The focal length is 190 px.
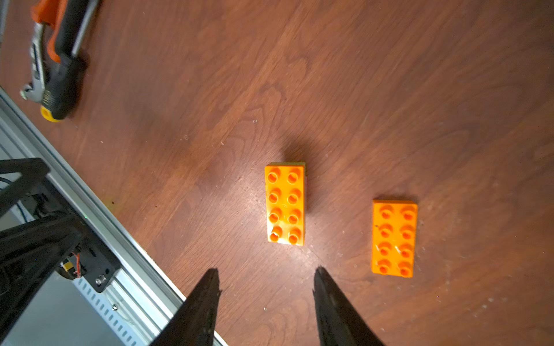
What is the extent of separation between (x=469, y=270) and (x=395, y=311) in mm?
73

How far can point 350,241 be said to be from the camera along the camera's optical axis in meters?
0.190

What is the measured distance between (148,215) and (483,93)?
1.154 feet

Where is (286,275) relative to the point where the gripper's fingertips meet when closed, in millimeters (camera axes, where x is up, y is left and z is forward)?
(-59, -20, 121)

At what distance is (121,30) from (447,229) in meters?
0.370

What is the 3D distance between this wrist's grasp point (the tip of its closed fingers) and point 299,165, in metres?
0.085

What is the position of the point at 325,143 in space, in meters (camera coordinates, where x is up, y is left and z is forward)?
(0.023, -0.053, 0.179)

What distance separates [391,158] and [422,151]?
23 mm

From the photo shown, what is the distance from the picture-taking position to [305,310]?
22.0 centimetres

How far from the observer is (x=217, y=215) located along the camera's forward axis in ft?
0.740

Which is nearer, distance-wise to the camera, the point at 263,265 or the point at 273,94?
the point at 273,94

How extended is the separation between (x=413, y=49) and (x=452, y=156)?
0.084 m

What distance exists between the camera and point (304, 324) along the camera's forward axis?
0.224 metres

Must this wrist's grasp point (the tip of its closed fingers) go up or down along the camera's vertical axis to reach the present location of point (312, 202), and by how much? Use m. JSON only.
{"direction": "up", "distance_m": 0.020}

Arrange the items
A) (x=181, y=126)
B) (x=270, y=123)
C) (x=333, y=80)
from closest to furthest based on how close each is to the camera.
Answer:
(x=333, y=80) → (x=270, y=123) → (x=181, y=126)

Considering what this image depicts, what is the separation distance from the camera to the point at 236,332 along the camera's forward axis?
0.254 metres

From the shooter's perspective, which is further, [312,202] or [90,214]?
[90,214]

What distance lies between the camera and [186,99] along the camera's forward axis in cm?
20.7

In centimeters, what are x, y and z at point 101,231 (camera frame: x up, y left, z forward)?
(-8.5, 24.5, 28.6)

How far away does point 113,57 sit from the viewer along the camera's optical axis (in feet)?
0.726

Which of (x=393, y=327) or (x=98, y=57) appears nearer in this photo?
(x=393, y=327)

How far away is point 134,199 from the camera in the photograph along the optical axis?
0.255 metres

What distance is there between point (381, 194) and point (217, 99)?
17.8cm

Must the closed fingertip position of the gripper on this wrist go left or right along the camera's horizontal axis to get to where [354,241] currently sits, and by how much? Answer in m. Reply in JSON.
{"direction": "right", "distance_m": 0.084}

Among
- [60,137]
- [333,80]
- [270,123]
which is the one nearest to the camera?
[333,80]

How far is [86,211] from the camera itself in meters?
0.284

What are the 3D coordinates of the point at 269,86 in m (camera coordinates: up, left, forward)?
(0.073, -0.002, 0.182)
